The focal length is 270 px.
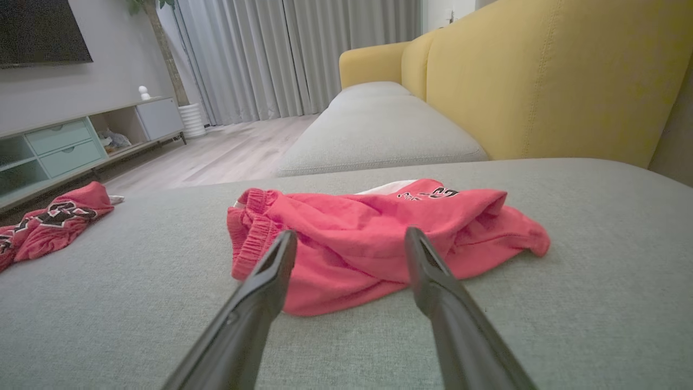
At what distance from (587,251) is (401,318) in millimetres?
184

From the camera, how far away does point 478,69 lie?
0.739 metres

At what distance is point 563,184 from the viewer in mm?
349

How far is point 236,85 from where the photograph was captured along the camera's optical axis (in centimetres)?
360.1

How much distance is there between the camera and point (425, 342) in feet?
0.607

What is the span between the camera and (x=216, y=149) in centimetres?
252.9

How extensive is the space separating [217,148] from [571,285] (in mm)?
2849

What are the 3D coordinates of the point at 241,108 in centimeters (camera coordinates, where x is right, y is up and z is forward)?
(-148.8, 152.9, 373.7)

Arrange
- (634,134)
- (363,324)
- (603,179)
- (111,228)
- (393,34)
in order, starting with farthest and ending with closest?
1. (393,34)
2. (634,134)
3. (111,228)
4. (603,179)
5. (363,324)

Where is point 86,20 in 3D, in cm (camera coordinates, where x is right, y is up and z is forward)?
(-225.6, 170.5, 215.9)

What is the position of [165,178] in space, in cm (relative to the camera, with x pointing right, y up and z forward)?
(-132.9, 28.1, 194.1)

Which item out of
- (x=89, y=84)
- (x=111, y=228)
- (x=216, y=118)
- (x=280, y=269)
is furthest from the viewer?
(x=216, y=118)

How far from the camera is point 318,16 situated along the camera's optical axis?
10.387 feet

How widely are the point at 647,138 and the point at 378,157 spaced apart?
561 mm

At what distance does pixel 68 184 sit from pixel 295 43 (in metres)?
2.794

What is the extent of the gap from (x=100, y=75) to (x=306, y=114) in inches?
85.58

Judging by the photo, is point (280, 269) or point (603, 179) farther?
point (603, 179)

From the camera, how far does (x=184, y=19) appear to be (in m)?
3.253

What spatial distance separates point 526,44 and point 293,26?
11.536ft

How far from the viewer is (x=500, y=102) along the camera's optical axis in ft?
2.045

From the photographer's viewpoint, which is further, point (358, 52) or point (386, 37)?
point (386, 37)

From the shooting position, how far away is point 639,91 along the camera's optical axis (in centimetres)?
47.7

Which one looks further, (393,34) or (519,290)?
(393,34)
